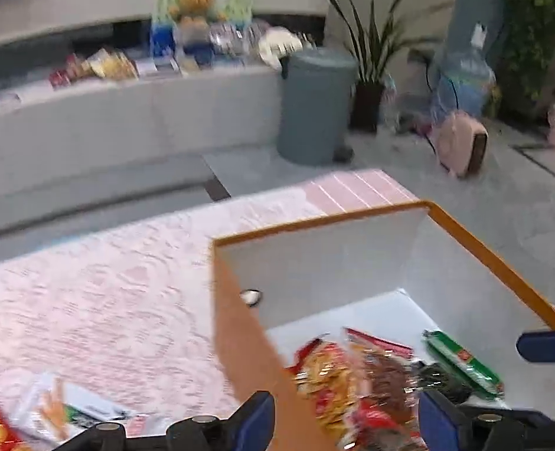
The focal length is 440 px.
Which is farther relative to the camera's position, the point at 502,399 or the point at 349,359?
the point at 502,399

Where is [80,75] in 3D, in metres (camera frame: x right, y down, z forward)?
(-0.689, -0.534, 1.357)

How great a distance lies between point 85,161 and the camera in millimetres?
1387

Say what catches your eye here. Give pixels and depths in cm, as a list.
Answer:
- pink tablecloth [48,303]: 40.0 cm

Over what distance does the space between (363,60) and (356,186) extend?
1.317 m

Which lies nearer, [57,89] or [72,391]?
[72,391]

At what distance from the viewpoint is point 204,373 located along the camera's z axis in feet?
1.137

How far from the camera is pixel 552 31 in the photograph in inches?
76.65

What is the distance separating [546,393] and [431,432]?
9.90 inches

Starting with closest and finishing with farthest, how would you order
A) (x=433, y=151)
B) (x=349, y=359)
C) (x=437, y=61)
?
(x=349, y=359) → (x=433, y=151) → (x=437, y=61)

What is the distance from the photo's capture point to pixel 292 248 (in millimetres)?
344

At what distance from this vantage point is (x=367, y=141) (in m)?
1.809

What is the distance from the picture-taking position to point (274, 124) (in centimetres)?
164.2

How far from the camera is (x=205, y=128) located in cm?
153.2

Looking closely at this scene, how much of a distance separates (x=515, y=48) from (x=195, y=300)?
8.084 feet

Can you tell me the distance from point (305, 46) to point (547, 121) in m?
1.741

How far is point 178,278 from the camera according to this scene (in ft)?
1.448

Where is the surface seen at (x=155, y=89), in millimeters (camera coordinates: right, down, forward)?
(-407, -454, 1373)
